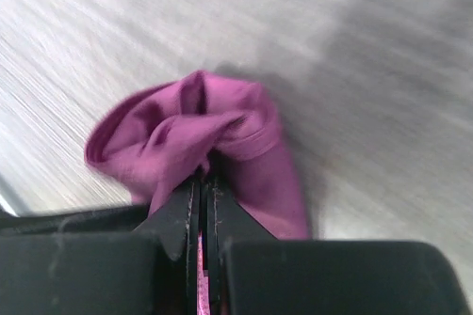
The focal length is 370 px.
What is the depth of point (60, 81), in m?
0.24
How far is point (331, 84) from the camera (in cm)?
12.6
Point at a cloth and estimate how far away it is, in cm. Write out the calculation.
Pixel: (160, 136)
Edges: (96, 127), (292, 164)
Size in the image = √((292 − 96)² + (164 − 127)²) = 199 px
Real size ≈ 7.9 cm
Distance from the camera = focal length × real size / size in the image = 370 × 7.9 / 199 = 14.7 cm
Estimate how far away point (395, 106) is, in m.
0.12
